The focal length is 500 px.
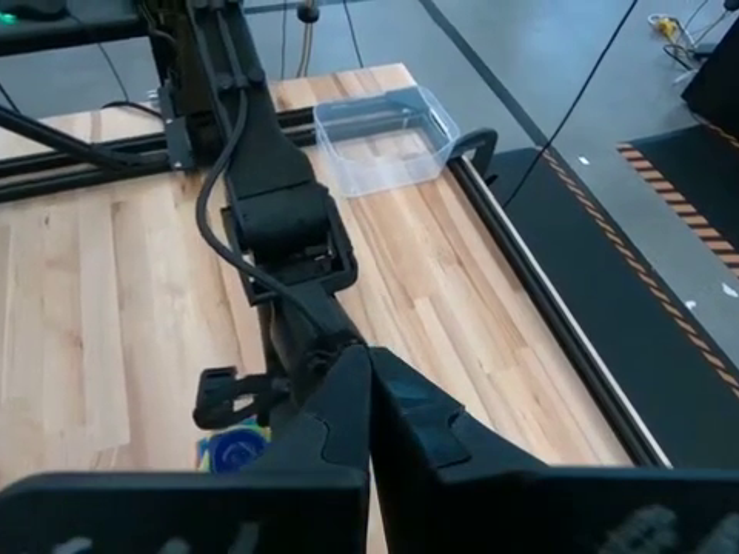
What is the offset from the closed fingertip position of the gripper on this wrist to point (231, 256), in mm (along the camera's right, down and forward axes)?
(-97, -34, 233)

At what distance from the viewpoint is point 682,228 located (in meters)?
2.131

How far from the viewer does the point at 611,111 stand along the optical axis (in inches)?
101.33

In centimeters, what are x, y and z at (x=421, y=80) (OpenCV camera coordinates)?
(25.2, -99.0, 256.6)

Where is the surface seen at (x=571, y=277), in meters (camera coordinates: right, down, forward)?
(0.734, 0.004, 1.907)

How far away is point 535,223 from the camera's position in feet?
6.740

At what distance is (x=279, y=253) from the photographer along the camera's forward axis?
1.167 feet

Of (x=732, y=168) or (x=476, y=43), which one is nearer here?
(x=732, y=168)

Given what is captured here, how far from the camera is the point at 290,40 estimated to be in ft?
8.529

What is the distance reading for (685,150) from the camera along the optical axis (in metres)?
2.441

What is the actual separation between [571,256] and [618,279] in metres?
0.178

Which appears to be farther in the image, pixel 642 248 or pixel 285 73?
pixel 285 73

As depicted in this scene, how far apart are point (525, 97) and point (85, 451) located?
256.4 centimetres

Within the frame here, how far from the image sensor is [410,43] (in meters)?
2.767

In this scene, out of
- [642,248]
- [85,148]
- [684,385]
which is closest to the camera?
[85,148]

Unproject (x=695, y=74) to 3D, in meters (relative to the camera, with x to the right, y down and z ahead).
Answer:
(1.562, -0.977, 2.570)

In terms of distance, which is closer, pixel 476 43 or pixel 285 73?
pixel 285 73

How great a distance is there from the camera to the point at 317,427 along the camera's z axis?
68mm

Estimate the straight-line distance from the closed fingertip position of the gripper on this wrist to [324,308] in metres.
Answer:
0.218

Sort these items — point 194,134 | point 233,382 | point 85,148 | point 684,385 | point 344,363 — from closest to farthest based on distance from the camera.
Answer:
point 344,363
point 233,382
point 85,148
point 194,134
point 684,385

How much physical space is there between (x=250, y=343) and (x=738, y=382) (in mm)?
1766

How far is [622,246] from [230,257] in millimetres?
2005

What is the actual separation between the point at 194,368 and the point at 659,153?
2.473 metres

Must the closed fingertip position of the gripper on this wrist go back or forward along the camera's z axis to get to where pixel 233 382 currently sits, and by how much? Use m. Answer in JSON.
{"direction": "forward", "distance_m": 0.326}

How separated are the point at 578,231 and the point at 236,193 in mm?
1941

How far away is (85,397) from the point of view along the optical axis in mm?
542

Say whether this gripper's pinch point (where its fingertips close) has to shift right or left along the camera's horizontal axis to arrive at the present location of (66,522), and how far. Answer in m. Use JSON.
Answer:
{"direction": "left", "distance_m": 0.022}
